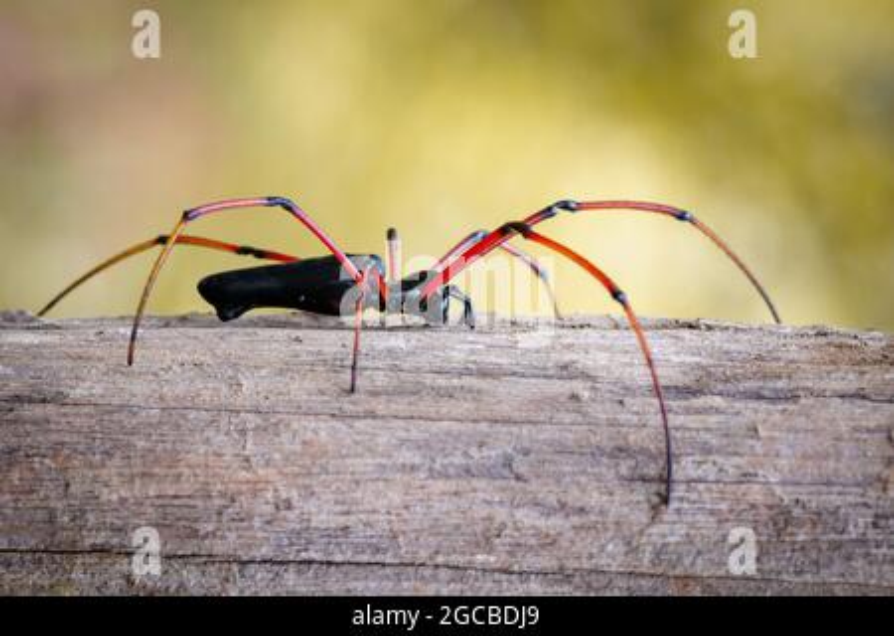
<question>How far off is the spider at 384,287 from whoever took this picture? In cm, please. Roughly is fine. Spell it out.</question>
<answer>twenty-two centimetres</answer>
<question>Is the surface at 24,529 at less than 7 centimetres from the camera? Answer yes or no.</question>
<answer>no</answer>
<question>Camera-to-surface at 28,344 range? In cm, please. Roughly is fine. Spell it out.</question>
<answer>twenty centimetres</answer>
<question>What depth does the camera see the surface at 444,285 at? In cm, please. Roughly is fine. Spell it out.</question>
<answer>twenty-two centimetres</answer>
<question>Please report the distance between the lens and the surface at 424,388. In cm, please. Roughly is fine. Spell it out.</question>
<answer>nineteen centimetres</answer>
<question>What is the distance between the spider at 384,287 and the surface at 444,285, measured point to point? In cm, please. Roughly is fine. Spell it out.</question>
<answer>one centimetre</answer>
